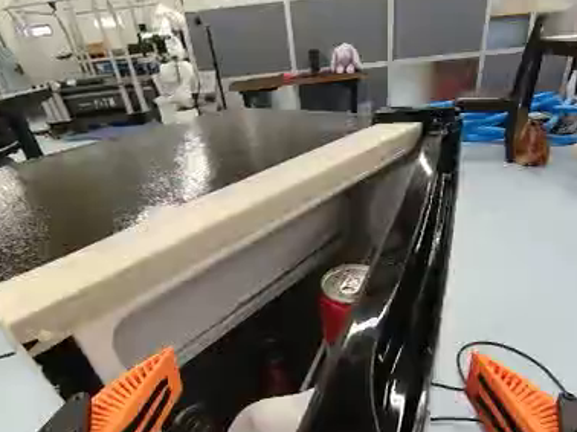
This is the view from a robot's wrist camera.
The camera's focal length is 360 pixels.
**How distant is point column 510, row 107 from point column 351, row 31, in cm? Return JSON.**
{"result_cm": 147.5}

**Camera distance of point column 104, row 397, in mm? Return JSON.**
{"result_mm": 137}

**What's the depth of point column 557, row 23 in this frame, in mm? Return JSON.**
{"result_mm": 3411}

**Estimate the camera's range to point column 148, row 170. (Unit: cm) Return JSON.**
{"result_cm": 38.2}

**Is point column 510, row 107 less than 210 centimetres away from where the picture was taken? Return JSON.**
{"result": false}

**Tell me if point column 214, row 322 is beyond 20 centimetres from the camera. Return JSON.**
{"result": true}

